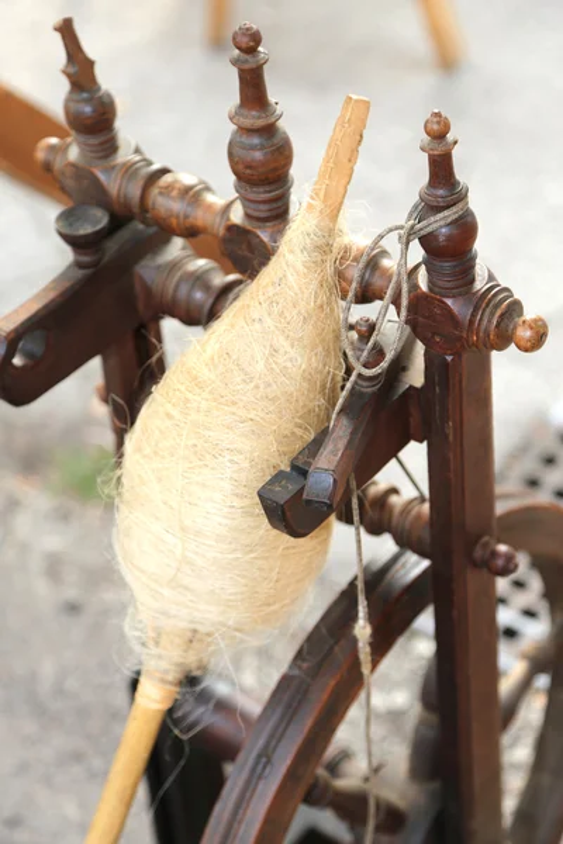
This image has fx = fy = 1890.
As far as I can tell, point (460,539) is 1.23 metres from the camera.
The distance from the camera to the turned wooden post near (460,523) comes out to 1.22 metres.
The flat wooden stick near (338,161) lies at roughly 1.08 metres from the camera.
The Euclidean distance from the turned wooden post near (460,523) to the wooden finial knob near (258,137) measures 0.29 metres.
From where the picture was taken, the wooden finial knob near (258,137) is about 1.10 metres away.
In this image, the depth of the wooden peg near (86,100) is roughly 1.20 metres.
